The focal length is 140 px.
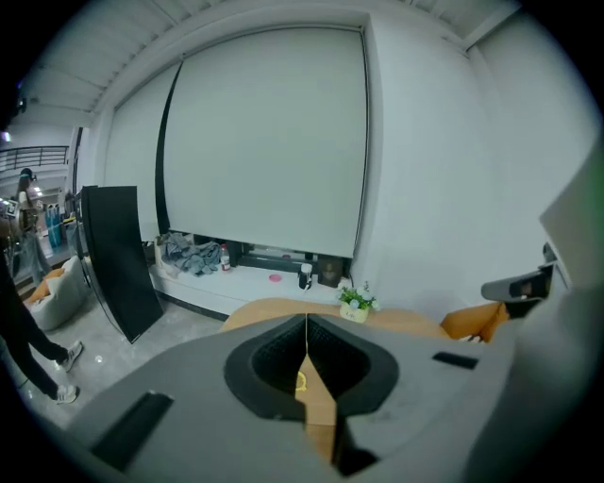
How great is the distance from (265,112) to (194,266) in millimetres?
1177

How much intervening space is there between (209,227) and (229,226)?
0.217m

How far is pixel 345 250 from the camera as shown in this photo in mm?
869

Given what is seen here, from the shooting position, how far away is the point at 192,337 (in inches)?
29.47

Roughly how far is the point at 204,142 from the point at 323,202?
102.2 centimetres

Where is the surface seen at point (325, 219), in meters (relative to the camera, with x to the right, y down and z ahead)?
(0.125, -0.137, 0.848)

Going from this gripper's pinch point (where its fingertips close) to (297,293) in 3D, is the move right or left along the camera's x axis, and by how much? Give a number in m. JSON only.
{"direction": "left", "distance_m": 0.050}

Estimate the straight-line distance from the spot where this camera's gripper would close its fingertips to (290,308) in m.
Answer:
0.597

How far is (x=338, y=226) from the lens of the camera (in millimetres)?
844

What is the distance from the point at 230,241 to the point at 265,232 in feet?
1.028

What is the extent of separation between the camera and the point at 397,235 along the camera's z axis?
0.690 meters

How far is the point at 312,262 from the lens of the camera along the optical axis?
115.6 cm

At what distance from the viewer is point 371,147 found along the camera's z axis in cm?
69.3

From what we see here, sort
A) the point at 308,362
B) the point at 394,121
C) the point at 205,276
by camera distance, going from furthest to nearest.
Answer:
the point at 205,276
the point at 394,121
the point at 308,362

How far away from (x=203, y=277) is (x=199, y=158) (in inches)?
36.31

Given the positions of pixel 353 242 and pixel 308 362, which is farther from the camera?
pixel 353 242

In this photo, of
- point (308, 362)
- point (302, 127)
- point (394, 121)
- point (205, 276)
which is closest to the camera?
point (308, 362)

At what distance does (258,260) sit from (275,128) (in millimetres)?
979

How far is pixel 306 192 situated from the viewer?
2.711 feet

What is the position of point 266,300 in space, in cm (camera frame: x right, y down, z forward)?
(-19.0, 29.6, 67.5)

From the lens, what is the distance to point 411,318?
57.9 centimetres

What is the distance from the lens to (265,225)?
92.6 centimetres

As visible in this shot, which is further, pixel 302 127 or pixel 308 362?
pixel 302 127

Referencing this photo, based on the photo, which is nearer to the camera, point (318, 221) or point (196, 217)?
point (318, 221)

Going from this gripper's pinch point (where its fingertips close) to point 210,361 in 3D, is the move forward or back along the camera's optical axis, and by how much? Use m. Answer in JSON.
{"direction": "back", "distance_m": 0.065}

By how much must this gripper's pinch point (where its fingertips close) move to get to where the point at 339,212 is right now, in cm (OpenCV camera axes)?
(19.9, -22.7, 71.3)

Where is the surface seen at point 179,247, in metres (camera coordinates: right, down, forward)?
(-0.892, 0.041, 0.828)
